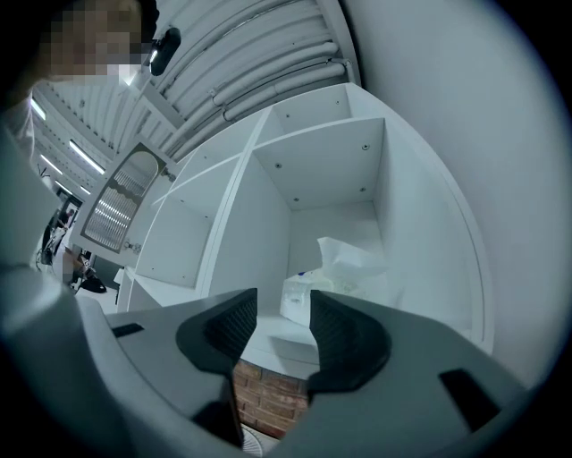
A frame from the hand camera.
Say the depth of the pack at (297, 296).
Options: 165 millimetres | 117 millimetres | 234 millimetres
165 millimetres
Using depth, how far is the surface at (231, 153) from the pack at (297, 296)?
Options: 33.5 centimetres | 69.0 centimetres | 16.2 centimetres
69.0 centimetres
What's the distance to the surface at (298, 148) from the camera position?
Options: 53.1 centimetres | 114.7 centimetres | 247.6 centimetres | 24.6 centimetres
24.6 centimetres
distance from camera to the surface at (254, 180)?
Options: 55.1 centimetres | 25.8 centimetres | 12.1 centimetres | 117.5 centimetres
25.8 centimetres
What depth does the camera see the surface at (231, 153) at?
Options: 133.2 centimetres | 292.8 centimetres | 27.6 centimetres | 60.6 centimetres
60.6 centimetres
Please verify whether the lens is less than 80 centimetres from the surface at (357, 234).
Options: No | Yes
Yes
